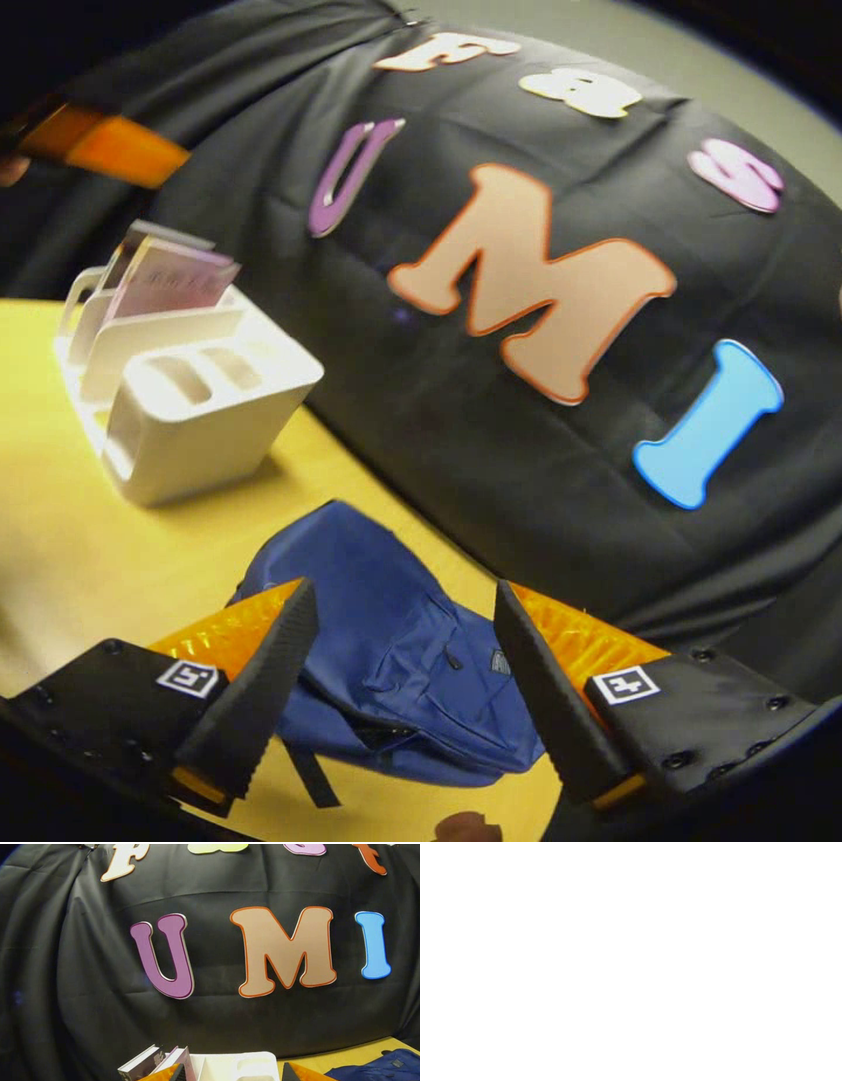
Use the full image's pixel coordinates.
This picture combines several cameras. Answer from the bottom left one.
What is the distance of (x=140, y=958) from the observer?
66.1 cm

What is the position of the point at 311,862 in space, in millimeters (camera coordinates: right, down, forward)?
(382, -481, 572)

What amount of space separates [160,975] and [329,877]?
2.535 ft

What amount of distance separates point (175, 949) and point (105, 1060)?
652mm

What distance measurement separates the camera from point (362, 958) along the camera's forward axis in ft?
1.716

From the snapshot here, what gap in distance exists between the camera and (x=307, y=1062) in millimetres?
542

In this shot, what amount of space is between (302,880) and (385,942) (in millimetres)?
450

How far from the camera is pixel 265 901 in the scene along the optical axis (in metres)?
0.591

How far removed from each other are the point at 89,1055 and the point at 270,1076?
0.843 m

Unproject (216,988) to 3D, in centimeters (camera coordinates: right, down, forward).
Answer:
(2.0, 9.6, 60.1)

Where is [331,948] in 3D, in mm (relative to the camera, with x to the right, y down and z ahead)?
(415, -69, 543)

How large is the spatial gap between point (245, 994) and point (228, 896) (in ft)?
1.264

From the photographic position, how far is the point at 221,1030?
1.982 feet

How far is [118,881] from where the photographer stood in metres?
0.727

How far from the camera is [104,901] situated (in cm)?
72.3

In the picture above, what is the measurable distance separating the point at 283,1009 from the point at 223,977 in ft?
0.771

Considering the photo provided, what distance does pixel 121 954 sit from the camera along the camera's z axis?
678 millimetres

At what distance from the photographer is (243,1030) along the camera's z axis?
0.590 meters
